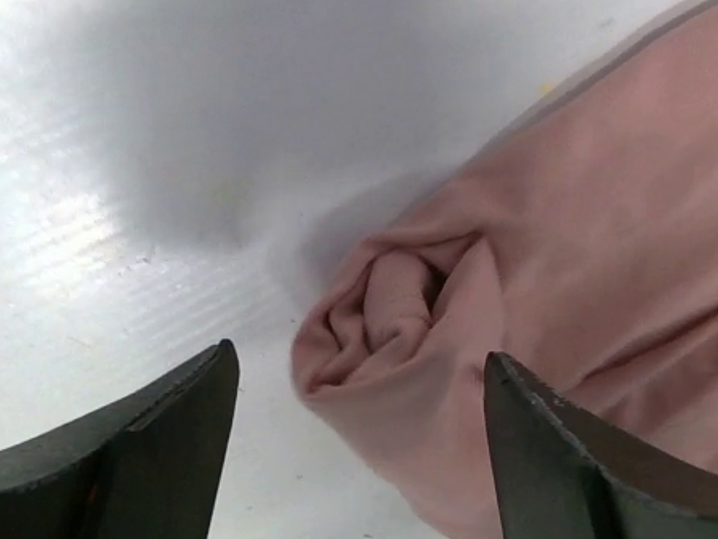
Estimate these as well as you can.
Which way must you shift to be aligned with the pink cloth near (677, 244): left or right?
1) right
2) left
1) right
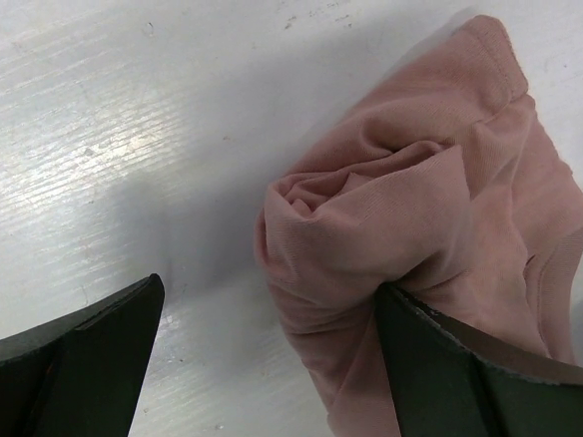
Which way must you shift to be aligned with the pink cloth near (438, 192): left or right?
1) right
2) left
1) right
